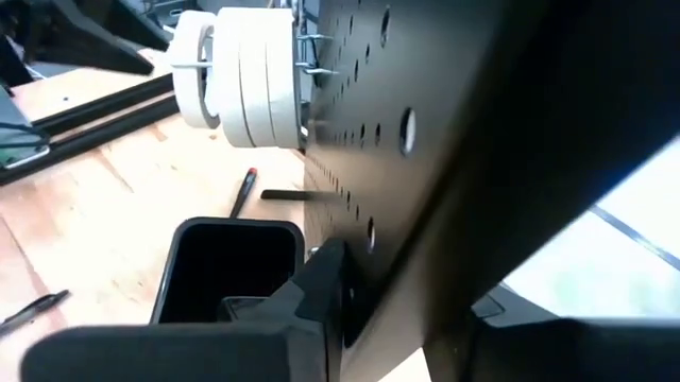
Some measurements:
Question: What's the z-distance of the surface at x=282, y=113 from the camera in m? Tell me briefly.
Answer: The surface at x=282, y=113 is at a depth of 0.238 metres.

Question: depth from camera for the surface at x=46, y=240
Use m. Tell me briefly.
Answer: From the viewpoint of this photo, the surface at x=46, y=240 is 0.395 metres away.

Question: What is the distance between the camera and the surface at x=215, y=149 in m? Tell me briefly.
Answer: The z-distance from the camera to the surface at x=215, y=149 is 0.521 metres.

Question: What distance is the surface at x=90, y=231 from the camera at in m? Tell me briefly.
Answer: The surface at x=90, y=231 has a depth from the camera of 0.411 metres.

